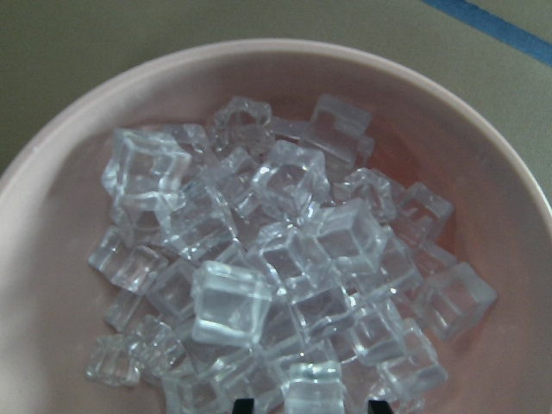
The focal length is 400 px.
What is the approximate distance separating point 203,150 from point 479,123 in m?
0.10

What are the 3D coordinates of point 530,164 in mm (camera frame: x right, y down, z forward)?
(142, -23, 223)

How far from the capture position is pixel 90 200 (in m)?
0.16

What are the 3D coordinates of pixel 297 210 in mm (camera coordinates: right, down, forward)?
(8, 2, 152)

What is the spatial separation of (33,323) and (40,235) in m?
0.04

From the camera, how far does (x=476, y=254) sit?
16.7 centimetres

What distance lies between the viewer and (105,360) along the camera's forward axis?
0.587 feet

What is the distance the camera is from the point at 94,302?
185 mm

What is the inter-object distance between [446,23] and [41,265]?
0.22 m

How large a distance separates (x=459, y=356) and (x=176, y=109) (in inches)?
6.24

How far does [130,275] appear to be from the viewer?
177 millimetres

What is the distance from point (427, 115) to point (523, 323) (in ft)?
0.29

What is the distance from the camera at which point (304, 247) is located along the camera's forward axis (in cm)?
15.2

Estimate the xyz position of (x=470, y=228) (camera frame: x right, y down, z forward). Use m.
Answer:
(0.079, 0.010, 0.164)

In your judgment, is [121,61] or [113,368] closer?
[113,368]

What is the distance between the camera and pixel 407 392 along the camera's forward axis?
171 millimetres

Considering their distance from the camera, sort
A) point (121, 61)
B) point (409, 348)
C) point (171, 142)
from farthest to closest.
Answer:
point (121, 61), point (409, 348), point (171, 142)

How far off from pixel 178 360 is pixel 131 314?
0.103 ft

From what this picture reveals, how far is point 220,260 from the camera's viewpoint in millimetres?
159

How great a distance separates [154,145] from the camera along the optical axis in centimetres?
14.1

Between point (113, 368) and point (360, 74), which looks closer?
point (360, 74)

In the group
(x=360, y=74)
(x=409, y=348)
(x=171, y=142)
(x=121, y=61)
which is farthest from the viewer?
(x=121, y=61)
